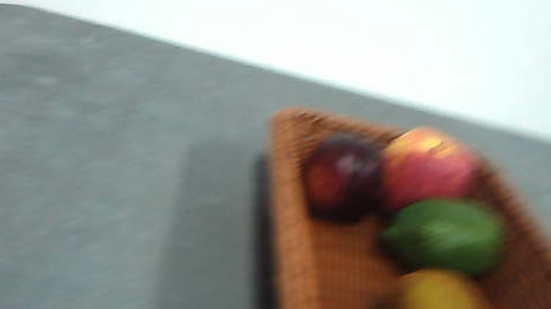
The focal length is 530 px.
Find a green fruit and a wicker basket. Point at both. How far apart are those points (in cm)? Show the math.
Green fruit: pixel (445, 235), depth ≈ 35.4 cm
Wicker basket: pixel (325, 283), depth ≈ 34.6 cm
Offset in the image plane ≈ 8.6 cm
Depth offset = 35.4 - 34.6 = 0.8 cm
Distance = sqrt(offset in the image plane^2 + depth offset^2) = sqrt(8.6^2 + 0.8^2) = 8.6 cm
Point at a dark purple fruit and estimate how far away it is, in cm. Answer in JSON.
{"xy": [343, 176], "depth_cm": 38.2}
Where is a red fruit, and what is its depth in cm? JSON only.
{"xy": [429, 167], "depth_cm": 39.1}
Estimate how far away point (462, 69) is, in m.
0.741
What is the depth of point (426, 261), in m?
0.359
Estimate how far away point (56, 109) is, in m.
0.465
